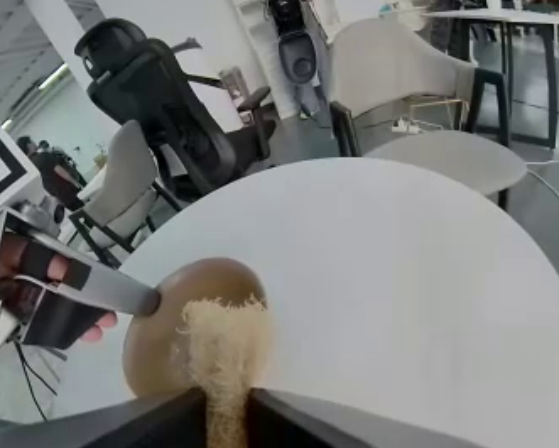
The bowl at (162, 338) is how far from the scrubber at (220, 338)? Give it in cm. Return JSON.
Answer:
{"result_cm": 11}
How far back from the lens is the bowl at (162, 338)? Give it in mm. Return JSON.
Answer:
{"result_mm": 170}
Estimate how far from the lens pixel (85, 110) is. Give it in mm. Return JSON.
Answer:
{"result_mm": 3691}
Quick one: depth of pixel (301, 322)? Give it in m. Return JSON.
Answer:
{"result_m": 0.19}
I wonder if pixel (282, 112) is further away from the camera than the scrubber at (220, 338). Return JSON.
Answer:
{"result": true}
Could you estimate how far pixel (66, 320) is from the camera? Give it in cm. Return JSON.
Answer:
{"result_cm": 15}
